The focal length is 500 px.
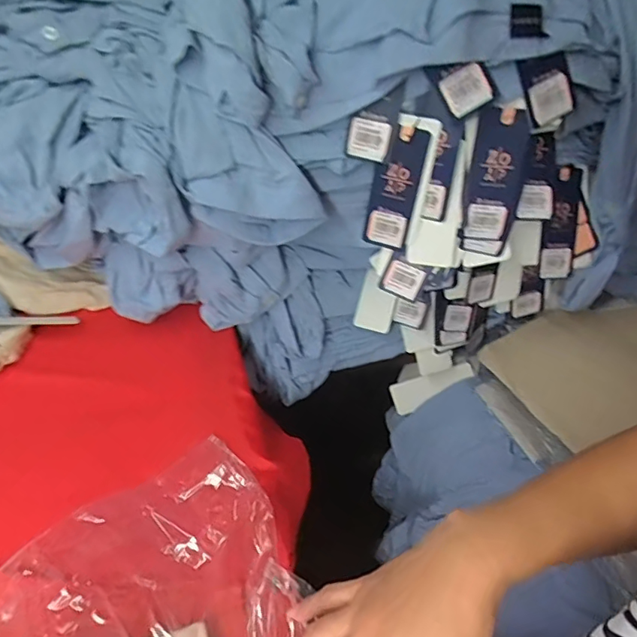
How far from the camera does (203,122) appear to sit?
0.43m

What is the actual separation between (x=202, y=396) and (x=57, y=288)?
0.697 ft

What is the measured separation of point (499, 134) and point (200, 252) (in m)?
0.30

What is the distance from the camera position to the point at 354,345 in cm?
65.4

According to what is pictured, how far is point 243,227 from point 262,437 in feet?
0.67

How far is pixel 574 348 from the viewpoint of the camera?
60.3cm

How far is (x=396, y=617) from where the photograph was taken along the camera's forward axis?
291 millimetres

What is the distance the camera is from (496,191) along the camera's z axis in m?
0.46

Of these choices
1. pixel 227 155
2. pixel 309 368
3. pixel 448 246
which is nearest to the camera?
pixel 227 155

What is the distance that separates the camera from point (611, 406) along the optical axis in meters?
0.56

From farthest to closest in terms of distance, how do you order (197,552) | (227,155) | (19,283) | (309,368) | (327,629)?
(309,368)
(19,283)
(227,155)
(197,552)
(327,629)

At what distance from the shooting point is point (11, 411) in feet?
1.58

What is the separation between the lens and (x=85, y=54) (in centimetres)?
42.4

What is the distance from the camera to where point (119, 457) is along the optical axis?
0.47 m

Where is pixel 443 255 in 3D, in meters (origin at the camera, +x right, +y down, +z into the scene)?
(0.124, -0.063, 0.494)

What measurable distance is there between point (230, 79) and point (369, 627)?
405 mm

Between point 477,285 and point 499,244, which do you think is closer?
point 499,244

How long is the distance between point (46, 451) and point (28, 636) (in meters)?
0.19

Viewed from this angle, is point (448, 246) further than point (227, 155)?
Yes

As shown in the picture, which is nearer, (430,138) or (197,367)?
(430,138)

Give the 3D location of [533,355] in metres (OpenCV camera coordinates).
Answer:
(0.260, 0.045, 0.601)

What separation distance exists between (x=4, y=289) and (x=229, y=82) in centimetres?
33.6

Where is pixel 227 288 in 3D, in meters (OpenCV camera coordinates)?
(-0.095, -0.032, 0.523)
